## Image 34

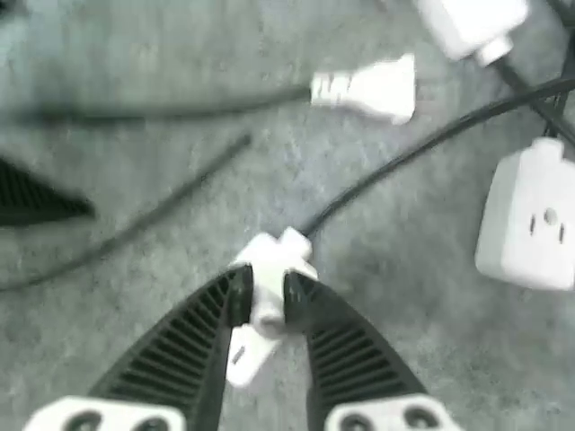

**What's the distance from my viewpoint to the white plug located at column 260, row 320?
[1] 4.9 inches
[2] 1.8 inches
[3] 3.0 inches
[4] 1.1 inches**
[1]

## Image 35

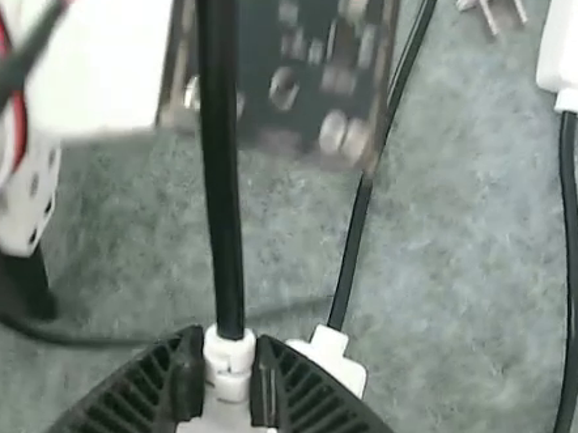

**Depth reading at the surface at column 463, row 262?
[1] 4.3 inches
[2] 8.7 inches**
[2]

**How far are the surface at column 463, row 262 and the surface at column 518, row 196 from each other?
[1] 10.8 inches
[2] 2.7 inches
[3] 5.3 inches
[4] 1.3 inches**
[4]

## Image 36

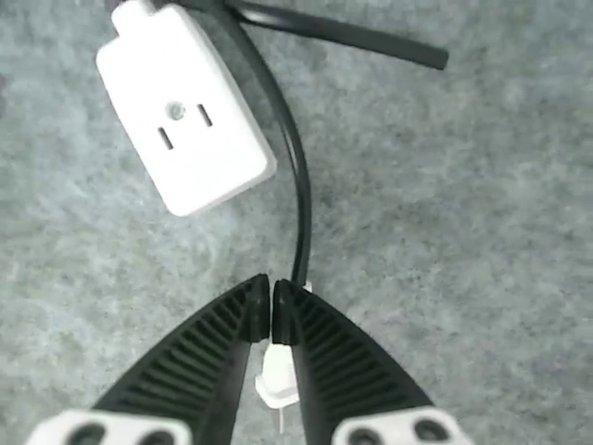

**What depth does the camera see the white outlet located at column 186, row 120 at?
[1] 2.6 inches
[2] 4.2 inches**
[2]

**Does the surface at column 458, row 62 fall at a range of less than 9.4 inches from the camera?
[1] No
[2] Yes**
[2]

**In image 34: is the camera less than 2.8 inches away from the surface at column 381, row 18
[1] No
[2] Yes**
[1]

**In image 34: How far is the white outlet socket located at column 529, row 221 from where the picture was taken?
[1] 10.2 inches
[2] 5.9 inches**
[2]

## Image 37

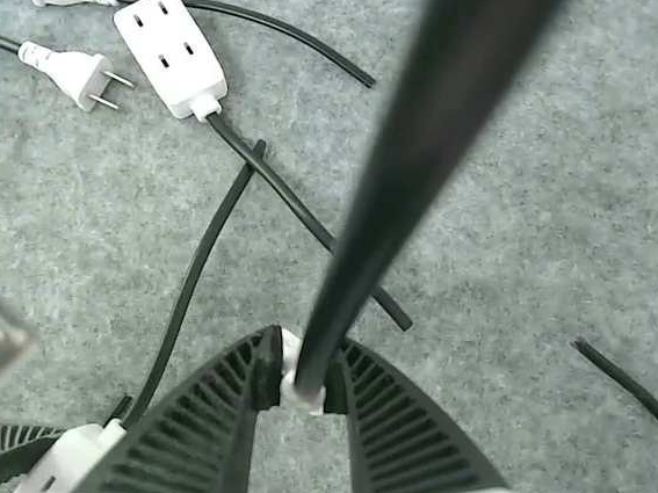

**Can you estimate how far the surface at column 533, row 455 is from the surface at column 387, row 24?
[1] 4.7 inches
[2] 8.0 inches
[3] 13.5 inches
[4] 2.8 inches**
[2]

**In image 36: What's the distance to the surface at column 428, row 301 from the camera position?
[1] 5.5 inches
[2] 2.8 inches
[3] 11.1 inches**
[1]

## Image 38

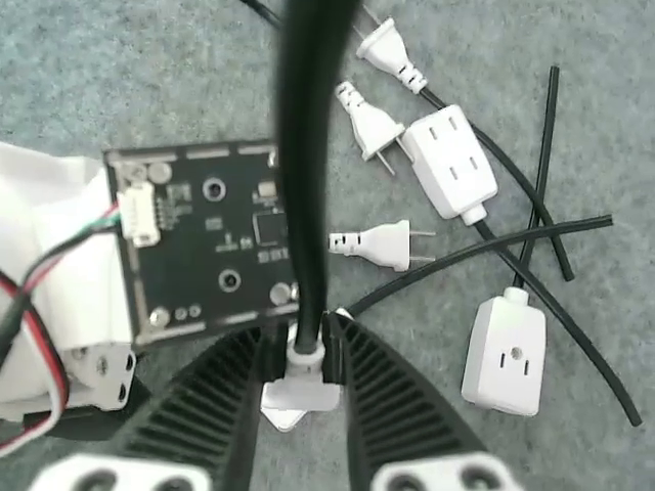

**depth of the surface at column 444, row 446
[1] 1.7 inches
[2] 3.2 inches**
[2]

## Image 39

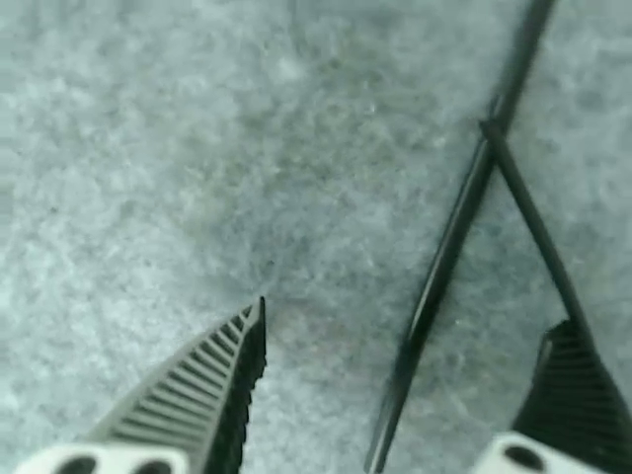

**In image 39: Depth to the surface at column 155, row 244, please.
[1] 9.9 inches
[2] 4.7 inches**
[2]

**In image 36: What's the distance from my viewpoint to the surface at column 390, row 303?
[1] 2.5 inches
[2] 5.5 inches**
[2]

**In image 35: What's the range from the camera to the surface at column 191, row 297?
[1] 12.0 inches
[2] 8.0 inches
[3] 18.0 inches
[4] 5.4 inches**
[2]

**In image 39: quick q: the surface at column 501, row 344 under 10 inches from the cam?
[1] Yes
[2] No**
[1]

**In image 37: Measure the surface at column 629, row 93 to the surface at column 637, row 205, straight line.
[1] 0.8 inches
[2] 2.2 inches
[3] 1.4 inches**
[2]

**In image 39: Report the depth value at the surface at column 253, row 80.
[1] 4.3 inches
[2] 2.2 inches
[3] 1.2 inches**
[1]

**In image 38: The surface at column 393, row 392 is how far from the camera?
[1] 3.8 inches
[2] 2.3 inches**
[1]

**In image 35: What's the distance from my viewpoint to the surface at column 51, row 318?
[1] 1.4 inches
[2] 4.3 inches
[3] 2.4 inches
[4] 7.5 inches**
[4]

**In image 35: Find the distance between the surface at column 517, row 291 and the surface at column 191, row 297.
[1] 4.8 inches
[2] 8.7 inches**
[1]

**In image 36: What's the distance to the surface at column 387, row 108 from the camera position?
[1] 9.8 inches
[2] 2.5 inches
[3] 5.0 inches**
[3]

